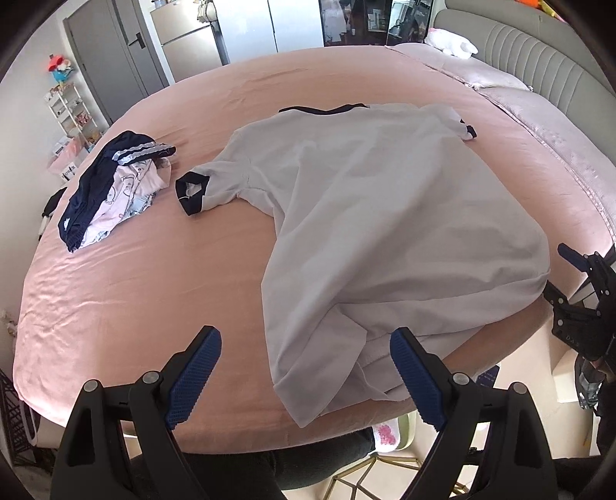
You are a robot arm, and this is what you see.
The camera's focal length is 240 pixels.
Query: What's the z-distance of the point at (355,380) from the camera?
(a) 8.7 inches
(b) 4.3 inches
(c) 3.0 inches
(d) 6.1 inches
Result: (d)
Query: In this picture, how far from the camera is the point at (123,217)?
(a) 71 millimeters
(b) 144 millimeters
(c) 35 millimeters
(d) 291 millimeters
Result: (d)
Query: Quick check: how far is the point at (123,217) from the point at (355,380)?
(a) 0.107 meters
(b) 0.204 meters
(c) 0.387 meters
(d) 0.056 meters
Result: (c)
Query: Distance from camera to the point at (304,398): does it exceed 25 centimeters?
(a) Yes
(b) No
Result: (b)
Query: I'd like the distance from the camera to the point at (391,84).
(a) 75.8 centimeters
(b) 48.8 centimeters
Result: (b)
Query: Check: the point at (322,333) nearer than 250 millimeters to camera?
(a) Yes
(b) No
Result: (a)
